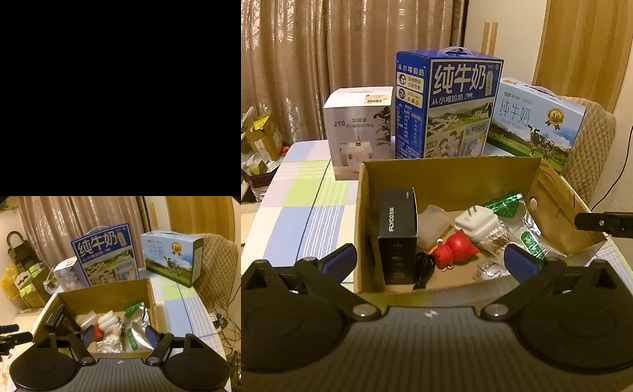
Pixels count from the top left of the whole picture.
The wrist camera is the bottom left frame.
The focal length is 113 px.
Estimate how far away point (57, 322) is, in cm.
27.9
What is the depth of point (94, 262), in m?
0.388
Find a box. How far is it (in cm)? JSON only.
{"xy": [105, 292], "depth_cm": 35.5}
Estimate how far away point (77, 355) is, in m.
0.061
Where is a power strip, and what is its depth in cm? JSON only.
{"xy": [215, 318], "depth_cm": 48.2}
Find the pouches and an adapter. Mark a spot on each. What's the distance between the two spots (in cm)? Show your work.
Pouches: at (135, 324), depth: about 31.2 cm
Adapter: at (107, 319), depth: about 34.7 cm
Offset across the image: about 8.3 cm
Depth offset = 34.7 - 31.2 = 3.5 cm
Total distance = sqrt(offset across the image^2 + depth offset^2) = sqrt(8.3^2 + 3.5^2) = 9.0 cm
